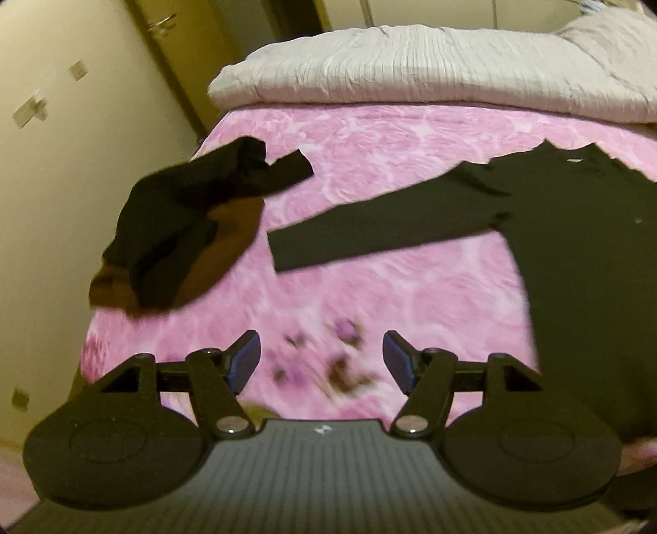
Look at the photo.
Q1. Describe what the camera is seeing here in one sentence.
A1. A gripper is in front of a bed with a pink floral sheet, where a dark long-sleeved top is spread out next to a crumpled pile of black and brown clothing, with a rolled pale quilt behind.

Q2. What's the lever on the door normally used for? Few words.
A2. opening the door

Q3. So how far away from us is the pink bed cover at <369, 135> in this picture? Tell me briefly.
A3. Around 69.7 centimetres.

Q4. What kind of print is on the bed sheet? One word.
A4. floral

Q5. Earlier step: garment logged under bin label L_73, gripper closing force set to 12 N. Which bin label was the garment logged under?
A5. The garment was logged under bin label L_73.

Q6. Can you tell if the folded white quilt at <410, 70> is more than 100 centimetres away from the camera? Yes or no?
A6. No.

